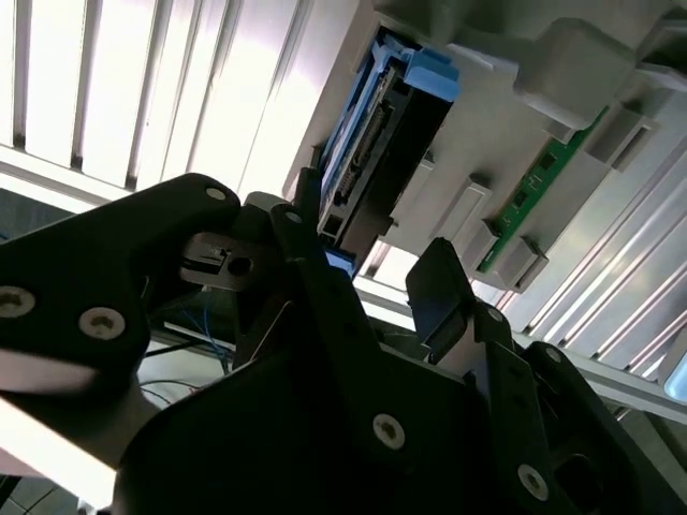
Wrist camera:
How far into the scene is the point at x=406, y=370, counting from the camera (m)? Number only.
0.09

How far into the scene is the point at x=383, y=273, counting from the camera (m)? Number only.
0.36

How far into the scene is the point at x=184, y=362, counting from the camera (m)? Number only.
1.37

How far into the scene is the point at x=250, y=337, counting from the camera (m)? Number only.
0.11

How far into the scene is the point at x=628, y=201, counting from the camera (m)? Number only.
0.32

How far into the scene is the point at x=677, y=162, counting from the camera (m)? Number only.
0.30

